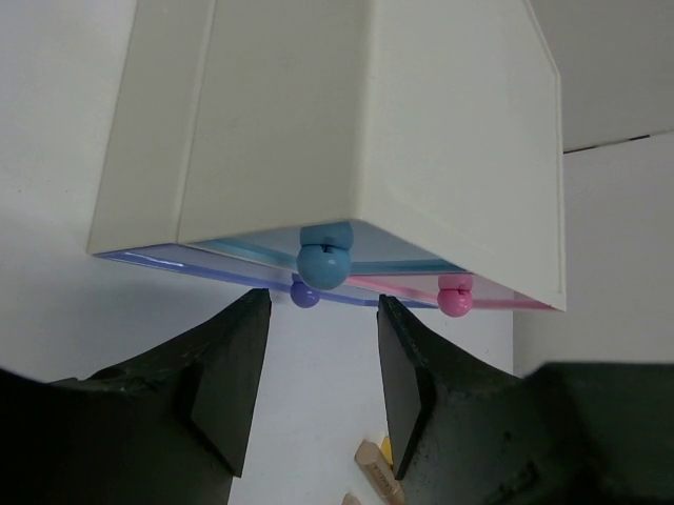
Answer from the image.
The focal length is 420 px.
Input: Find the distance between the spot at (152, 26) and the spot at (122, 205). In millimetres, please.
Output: About 92 mm apart.
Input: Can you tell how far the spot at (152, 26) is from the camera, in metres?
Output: Close to 0.20 m.
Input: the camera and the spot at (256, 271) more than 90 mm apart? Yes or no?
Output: yes
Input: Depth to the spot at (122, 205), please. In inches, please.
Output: Estimated at 7 in.
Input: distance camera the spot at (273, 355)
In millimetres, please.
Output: The depth is 283 mm.
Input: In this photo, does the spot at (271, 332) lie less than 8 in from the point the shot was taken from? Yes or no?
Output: no
